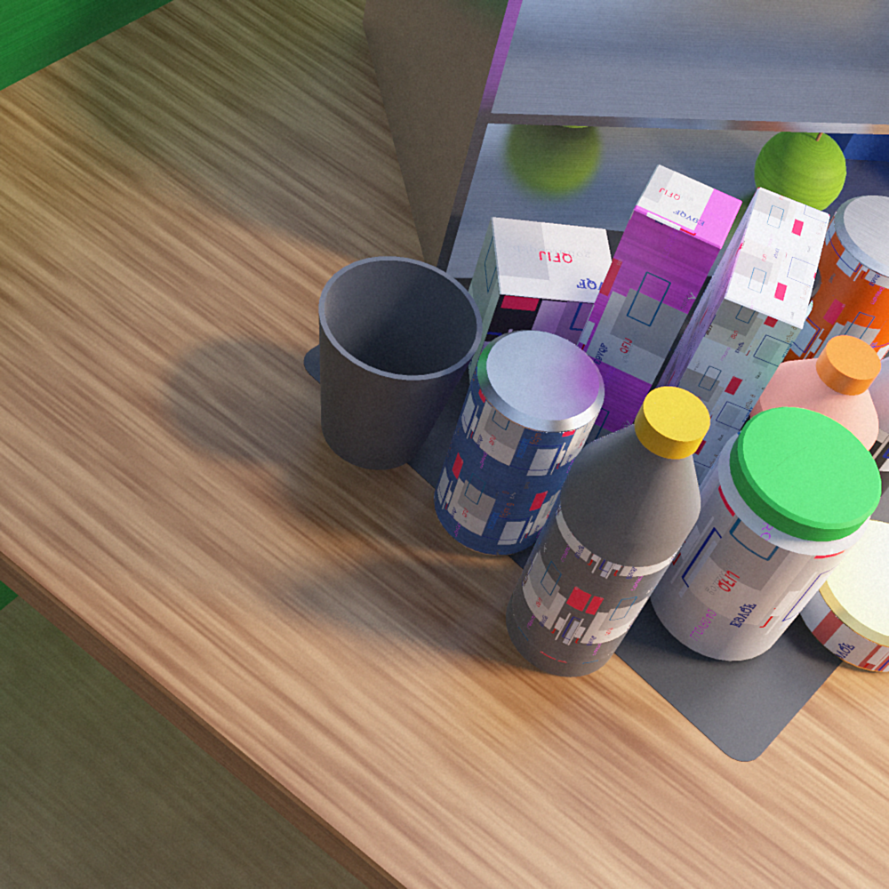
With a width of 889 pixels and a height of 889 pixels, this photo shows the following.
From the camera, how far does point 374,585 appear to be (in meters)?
0.698

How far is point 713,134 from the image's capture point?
0.988 m

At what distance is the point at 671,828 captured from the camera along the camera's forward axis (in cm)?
64.7

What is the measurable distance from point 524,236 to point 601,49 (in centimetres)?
13.1

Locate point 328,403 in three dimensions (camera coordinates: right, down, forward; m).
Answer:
(-0.064, -0.023, 0.713)

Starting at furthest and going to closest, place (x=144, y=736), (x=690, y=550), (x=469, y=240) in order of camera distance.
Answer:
1. (x=144, y=736)
2. (x=469, y=240)
3. (x=690, y=550)

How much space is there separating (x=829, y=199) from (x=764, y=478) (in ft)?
1.230

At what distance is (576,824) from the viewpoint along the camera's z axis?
0.638 m

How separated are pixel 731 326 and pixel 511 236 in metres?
0.179

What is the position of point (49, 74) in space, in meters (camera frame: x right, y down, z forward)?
(-0.272, -0.255, 0.893)

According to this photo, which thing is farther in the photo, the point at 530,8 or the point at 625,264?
the point at 530,8

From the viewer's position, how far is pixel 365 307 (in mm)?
729

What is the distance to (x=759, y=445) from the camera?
63.0 centimetres

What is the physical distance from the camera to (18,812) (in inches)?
49.83

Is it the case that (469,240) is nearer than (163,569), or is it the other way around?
(163,569)

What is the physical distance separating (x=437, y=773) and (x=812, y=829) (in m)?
0.196

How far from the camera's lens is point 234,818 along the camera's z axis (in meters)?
1.305
